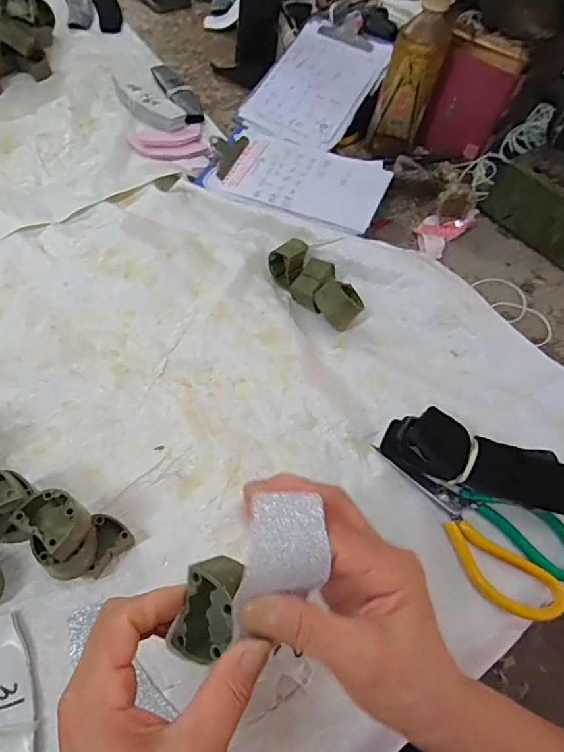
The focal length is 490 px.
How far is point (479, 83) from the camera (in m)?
0.641
